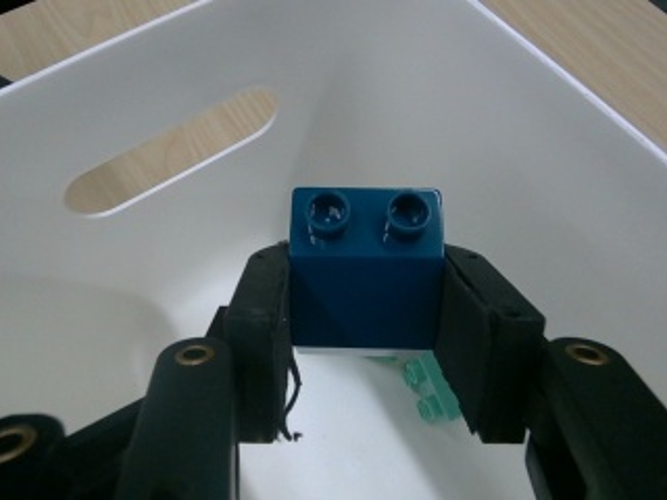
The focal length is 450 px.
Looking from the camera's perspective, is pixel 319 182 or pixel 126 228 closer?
pixel 126 228

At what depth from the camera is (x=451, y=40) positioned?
0.138m

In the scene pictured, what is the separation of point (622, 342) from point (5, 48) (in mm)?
413

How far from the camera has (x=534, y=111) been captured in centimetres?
12.8

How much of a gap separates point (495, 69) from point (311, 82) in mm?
71

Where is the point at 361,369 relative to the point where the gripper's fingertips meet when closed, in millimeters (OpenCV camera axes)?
(8, 54, 115)

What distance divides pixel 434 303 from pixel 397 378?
0.138 metres

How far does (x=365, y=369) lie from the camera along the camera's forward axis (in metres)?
0.227

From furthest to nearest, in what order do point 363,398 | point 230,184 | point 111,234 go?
point 363,398 → point 230,184 → point 111,234

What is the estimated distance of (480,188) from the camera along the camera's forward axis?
0.557 feet

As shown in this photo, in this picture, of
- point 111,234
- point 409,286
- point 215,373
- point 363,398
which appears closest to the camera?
point 215,373

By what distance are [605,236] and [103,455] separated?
135 mm

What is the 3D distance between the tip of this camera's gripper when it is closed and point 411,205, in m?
0.025

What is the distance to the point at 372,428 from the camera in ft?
0.711

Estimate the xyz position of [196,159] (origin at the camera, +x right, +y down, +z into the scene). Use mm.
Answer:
(-86, -57, 284)

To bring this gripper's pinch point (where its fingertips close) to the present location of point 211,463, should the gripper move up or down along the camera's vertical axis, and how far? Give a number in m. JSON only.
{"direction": "down", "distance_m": 0.017}

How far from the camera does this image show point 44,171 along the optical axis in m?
0.137

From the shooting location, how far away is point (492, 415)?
0.078 meters

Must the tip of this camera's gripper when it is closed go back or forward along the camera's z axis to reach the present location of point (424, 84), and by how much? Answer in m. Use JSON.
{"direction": "forward", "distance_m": 0.046}

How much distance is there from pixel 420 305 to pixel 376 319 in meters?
0.010

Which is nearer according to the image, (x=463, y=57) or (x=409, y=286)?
(x=409, y=286)

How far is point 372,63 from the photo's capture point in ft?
0.548

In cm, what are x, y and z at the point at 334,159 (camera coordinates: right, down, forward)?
(0.0, -4.4, 22.0)

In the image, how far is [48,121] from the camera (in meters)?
0.126

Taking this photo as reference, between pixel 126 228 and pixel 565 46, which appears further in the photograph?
pixel 565 46

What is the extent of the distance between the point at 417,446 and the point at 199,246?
142mm

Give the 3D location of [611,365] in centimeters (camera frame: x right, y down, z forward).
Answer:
(4.1, 1.7, 6.7)
